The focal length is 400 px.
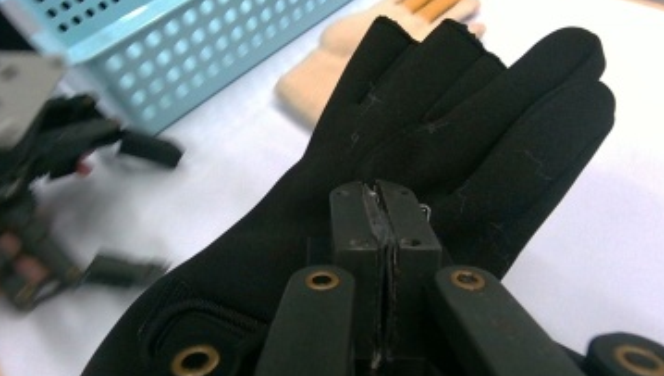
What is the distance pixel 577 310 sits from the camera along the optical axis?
20.2cm

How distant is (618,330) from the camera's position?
194 millimetres

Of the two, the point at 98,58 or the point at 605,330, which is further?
the point at 98,58

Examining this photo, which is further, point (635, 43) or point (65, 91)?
point (65, 91)

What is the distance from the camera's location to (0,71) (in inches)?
7.61

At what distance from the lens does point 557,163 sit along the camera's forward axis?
0.12 metres

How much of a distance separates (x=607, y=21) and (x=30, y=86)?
400mm

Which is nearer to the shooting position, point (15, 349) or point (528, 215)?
point (528, 215)

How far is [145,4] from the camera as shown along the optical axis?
422 mm

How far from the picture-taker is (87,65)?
0.825ft

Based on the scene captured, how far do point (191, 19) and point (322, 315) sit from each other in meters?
0.28

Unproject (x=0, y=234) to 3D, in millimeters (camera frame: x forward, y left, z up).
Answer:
(207, 171, -24)

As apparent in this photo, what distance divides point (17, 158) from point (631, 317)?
1.033ft

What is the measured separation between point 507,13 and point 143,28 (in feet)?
0.95

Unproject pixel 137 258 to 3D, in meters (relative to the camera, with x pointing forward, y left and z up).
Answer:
(0.257, 0.124, -0.045)

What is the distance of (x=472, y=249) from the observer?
0.412 feet

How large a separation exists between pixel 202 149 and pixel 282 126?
0.06 meters

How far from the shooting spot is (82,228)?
0.28 m

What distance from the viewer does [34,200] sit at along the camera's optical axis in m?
0.22

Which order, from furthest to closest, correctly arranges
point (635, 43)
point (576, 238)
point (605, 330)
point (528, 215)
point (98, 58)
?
point (635, 43) > point (98, 58) > point (576, 238) > point (605, 330) > point (528, 215)

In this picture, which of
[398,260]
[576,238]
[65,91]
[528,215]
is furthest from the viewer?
[65,91]

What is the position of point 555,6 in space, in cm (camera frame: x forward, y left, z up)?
(34.0, -19.1, 15.4)

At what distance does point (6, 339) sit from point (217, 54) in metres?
0.23
